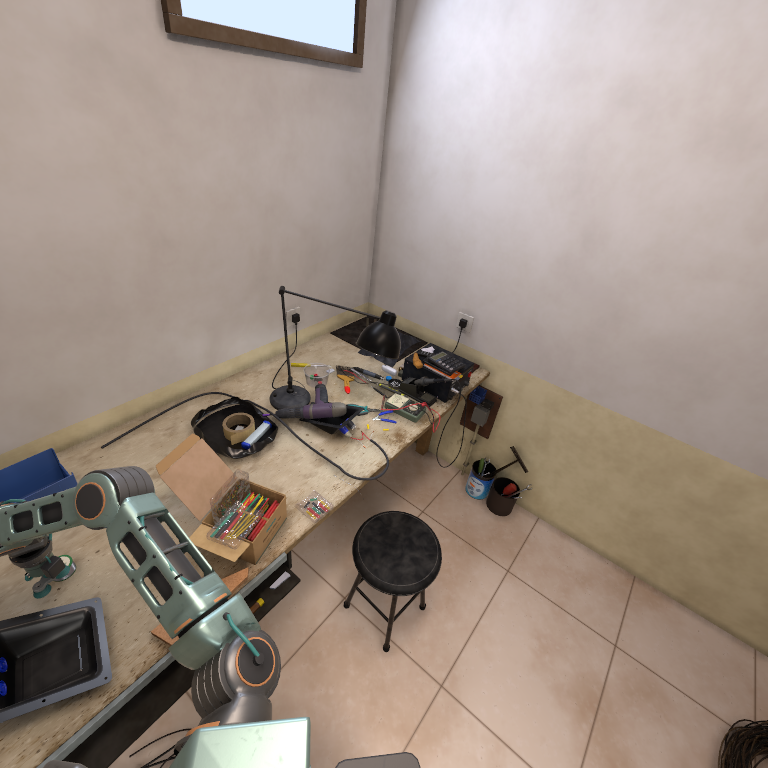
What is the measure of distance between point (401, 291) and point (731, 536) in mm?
1817

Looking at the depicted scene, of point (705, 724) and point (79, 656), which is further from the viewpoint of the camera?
point (705, 724)

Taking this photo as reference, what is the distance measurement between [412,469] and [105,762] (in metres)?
1.777

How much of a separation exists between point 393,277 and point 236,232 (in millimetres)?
908

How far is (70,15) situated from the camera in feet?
3.110

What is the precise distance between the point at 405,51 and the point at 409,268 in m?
0.887

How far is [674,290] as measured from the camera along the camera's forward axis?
1454 millimetres

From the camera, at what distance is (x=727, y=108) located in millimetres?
1197

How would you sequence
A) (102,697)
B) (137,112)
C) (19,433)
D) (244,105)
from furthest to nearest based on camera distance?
1. (244,105)
2. (19,433)
3. (137,112)
4. (102,697)

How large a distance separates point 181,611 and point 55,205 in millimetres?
1088

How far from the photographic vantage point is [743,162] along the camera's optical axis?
1.222 meters

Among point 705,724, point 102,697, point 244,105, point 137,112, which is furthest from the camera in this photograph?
point 705,724

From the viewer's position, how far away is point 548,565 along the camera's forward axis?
202.1 cm

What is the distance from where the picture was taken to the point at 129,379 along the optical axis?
4.740ft

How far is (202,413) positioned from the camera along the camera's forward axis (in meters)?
1.572

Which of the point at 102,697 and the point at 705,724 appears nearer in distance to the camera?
the point at 102,697

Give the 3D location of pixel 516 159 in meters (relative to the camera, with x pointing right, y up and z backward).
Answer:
(0.518, 0.877, -1.599)

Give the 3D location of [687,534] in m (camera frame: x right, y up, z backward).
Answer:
(1.319, -0.654, -1.778)

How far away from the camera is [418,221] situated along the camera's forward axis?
197.5cm

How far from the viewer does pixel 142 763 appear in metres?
1.297

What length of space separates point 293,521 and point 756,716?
6.434ft

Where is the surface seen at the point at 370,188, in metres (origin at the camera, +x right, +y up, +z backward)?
(-0.066, 0.950, -1.989)

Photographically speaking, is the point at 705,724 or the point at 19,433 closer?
the point at 19,433
